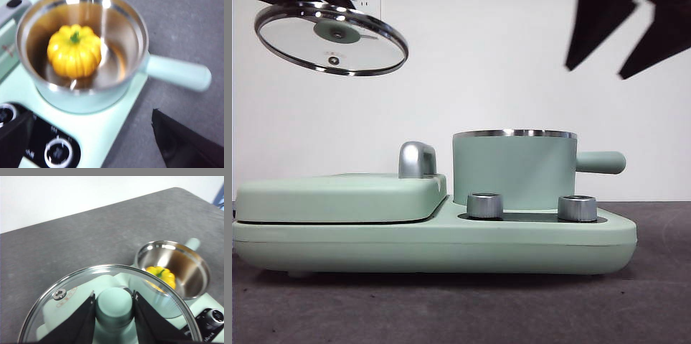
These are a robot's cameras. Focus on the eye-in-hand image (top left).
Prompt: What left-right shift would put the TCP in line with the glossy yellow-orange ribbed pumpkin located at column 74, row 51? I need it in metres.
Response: left by 0.024

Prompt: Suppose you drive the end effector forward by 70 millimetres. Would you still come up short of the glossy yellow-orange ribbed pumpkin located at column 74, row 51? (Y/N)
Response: Y

